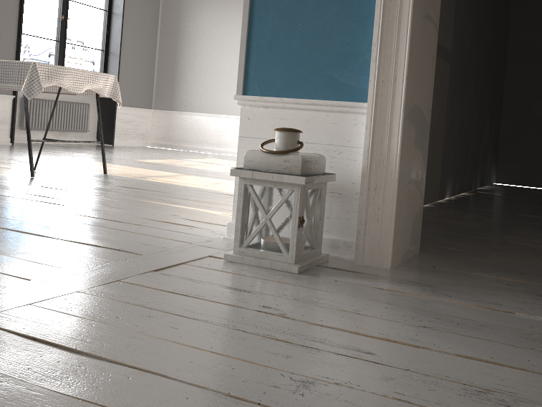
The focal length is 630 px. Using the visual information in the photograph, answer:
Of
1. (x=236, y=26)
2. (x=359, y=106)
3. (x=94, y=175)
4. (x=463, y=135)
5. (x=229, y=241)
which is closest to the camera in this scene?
(x=359, y=106)

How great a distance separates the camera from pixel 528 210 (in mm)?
4804

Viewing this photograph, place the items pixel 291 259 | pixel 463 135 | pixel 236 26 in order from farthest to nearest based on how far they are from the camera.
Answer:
pixel 236 26, pixel 463 135, pixel 291 259

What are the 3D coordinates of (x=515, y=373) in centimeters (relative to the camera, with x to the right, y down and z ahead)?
(52, 36, 136)

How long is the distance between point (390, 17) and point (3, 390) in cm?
172

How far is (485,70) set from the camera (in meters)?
6.30

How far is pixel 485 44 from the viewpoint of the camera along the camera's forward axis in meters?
6.19

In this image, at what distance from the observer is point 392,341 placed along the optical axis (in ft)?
4.97

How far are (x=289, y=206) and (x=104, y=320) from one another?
0.83 meters

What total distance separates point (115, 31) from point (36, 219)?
7.12m

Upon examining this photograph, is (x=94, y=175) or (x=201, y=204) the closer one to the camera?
(x=201, y=204)

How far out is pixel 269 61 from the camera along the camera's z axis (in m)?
2.50

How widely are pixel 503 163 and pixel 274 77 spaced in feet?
19.8

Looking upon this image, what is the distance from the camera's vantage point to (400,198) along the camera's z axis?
2.32 metres

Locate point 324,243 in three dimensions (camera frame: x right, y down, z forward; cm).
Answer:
(21, 15, 243)

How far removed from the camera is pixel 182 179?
511 cm

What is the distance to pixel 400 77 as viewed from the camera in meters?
2.23

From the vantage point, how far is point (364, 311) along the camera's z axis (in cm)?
174

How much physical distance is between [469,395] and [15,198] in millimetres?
2753

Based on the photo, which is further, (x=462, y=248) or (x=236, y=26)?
(x=236, y=26)

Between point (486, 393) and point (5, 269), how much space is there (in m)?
1.38

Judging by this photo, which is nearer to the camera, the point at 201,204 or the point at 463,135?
the point at 201,204

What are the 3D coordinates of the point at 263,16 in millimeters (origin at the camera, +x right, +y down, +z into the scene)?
(-30, -753, 2500)
